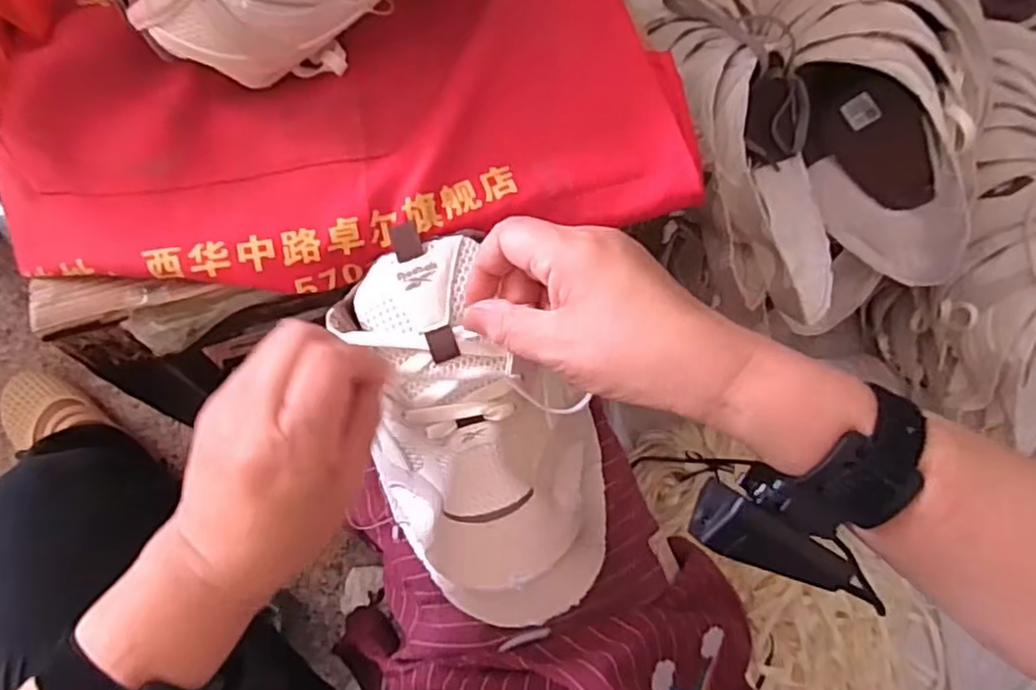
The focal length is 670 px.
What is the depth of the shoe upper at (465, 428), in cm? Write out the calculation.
Edge pixels: (401, 226), (537, 627)
Actual size ≈ 23.9 cm
Size in pixels = √((537 - 401)² + (627 - 226)²) = 423 px
Distance = focal length × actual size / size in pixels = 670 × 23.9 / 423 = 37.9 cm
